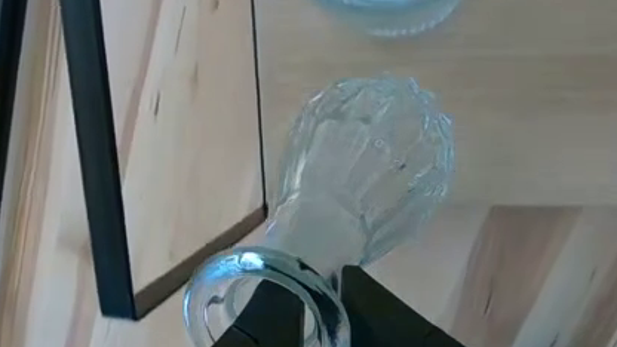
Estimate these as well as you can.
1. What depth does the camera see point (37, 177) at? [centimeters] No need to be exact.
Close to 33 cm.
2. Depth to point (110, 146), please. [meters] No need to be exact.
I'd estimate 0.12 m.
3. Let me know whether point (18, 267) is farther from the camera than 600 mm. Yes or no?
No
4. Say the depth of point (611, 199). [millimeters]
Maybe 221 mm.
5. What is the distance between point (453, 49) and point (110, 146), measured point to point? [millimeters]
Approximately 163 mm.
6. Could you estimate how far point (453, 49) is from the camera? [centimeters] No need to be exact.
Maybe 22 cm.
